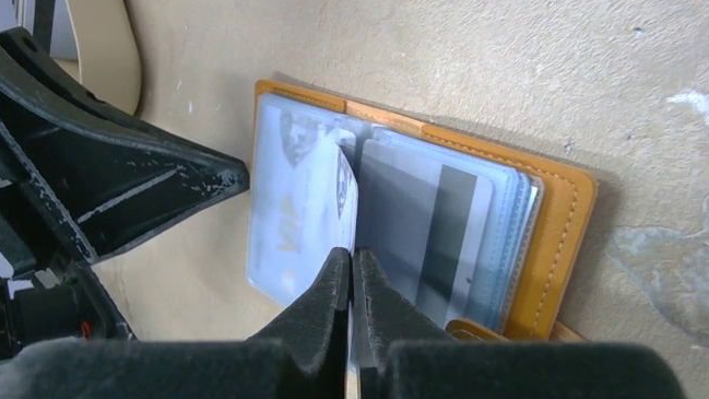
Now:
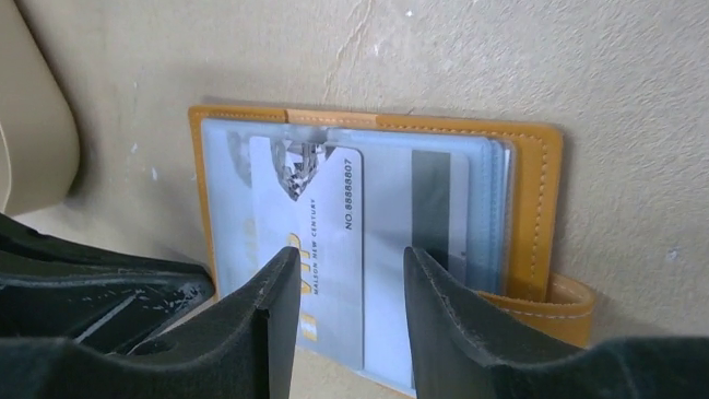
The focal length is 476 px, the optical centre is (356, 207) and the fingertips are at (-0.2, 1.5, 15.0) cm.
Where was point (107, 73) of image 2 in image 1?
[168, 18]
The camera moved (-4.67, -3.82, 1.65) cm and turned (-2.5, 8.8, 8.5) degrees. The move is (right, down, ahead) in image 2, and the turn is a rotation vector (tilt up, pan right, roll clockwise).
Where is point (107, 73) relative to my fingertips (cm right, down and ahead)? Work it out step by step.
Match in image 1: (168, 18)
Lens distortion: small
With the camera's turn undone = (168, 18) rotated by (2.5, -8.8, -8.5) degrees = (42, 15)
Parallax in x = 42 - 107 = -65 px
Pixels from centre = 42 - 356 = -314 px
Depth = (focal length * move right - pixels from centre * move ahead) / parallax = (476 * (-4.67) - (-314) * 1.65) / (-65) = (-2222.92 - (-518.1)) / (-65) = -1704.82 / (-65) = 26.2 cm
Right of the camera = (x - centre x) * depth / focal length = (107 - 356) * 26.2 / 476 = -13.7 cm
Down from the camera = (y - centre y) * depth / focal length = (73 - 207) * 26.2 / 476 = -7.4 cm
From the fingertips = (right, down, depth) - fingertips = (-13.7, -7.4, 26.2) - (-0.2, 1.5, 15.0) = (-13.5, -8.9, 11.2) cm
Between the fingers? no
